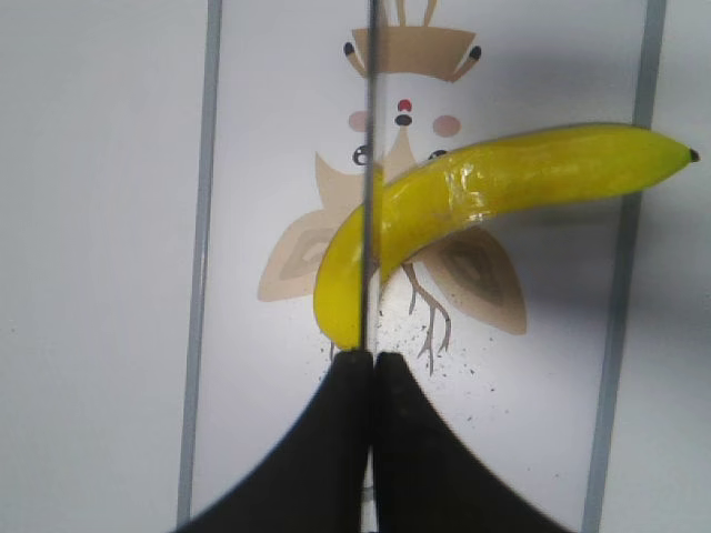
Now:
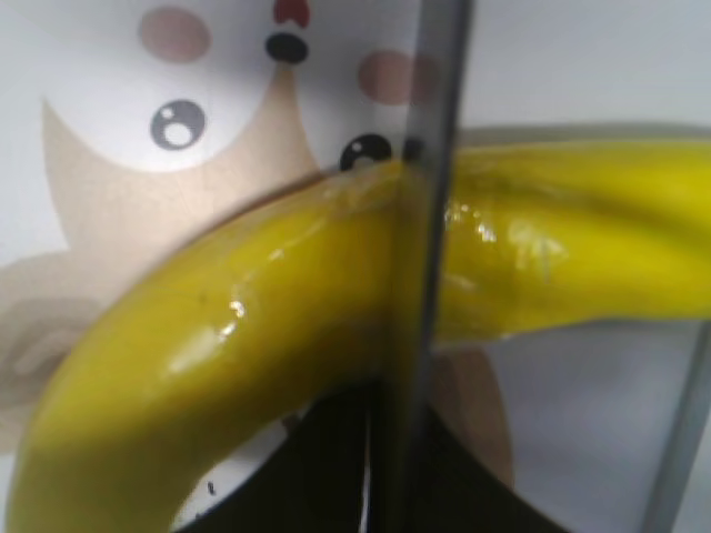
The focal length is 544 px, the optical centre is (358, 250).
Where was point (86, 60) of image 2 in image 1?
[330, 135]
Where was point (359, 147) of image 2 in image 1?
[435, 155]
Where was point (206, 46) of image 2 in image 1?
[372, 123]
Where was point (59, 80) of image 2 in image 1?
[321, 143]
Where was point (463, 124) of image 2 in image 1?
[480, 141]
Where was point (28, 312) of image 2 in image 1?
[308, 235]
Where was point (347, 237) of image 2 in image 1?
[423, 183]
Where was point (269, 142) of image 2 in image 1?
[398, 158]
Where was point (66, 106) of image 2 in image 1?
[323, 152]
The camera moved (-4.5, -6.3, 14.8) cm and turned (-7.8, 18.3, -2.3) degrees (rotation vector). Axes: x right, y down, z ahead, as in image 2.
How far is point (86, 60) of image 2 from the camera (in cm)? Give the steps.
Match in image 1: (330, 135)
Lens distortion: small
With the camera's turn undone = (330, 135) rotated by (7.8, -18.3, 2.3) degrees = (148, 38)
Disparity in x = 148 - 86 = 62 px
Pixels from centre = 148 - 358 = -210 px
Depth = (focal length × move right - pixels from centre × move ahead) / disparity = (544 × (-4.5) - (-210) × 14.8) / 62 = (-2448 - (-3108)) / 62 = 660 / 62 = 10.6 cm
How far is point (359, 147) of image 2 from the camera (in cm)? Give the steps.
Match in image 1: (435, 155)
Lens distortion: small
With the camera's turn undone = (435, 155) rotated by (7.8, -18.3, 2.3) degrees = (265, 75)
Disparity in x = 265 - 359 = -94 px
Pixels from centre = 265 - 358 = -93 px
Depth = (focal length × move right - pixels from centre × move ahead) / disparity = (544 × (-4.5) - (-93) × 14.8) / (-94) = (-2448 - (-1376.4)) / (-94) = -1071.6 / (-94) = 11.4 cm
